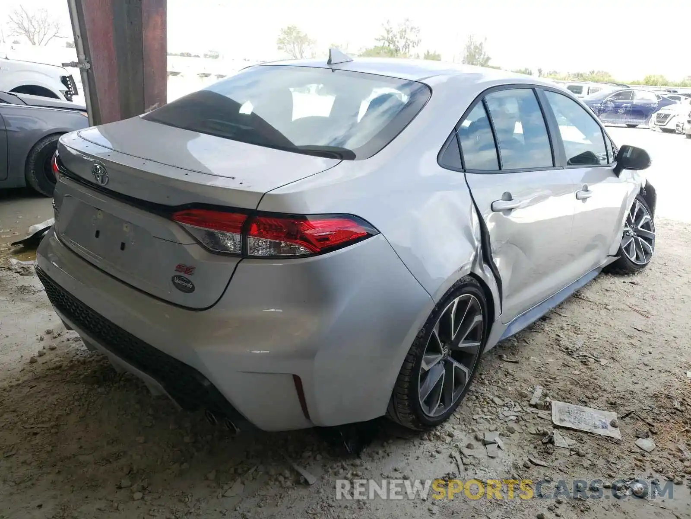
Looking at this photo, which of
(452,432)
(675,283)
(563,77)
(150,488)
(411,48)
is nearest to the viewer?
(150,488)

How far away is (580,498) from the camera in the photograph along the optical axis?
2029 mm

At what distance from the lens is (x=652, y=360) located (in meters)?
3.07

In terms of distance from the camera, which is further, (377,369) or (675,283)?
(675,283)

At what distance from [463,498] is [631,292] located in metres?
2.71

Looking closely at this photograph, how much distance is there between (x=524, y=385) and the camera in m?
2.73

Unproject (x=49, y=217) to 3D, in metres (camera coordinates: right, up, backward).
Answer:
(-2.70, 0.38, -4.84)

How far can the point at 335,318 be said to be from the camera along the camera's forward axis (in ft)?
5.27

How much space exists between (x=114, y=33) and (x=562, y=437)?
4.26 metres

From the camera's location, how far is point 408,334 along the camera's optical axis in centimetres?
186

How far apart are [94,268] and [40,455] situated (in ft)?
2.54

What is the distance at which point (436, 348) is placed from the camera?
216 centimetres

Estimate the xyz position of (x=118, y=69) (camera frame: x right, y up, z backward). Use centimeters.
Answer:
(-186, 156, -437)

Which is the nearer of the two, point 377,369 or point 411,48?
point 377,369

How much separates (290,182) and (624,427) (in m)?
1.96

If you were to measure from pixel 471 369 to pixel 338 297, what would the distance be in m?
1.09

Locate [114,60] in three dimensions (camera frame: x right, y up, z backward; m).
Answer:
(-1.88, 1.62, -4.32)

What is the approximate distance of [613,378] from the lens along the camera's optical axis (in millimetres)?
2857

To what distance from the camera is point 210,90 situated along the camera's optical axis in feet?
8.16

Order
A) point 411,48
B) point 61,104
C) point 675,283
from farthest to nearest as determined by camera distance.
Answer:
point 411,48 → point 61,104 → point 675,283

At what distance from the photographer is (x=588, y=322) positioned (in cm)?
348

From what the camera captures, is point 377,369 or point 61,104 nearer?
point 377,369

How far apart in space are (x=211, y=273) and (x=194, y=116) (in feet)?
3.04
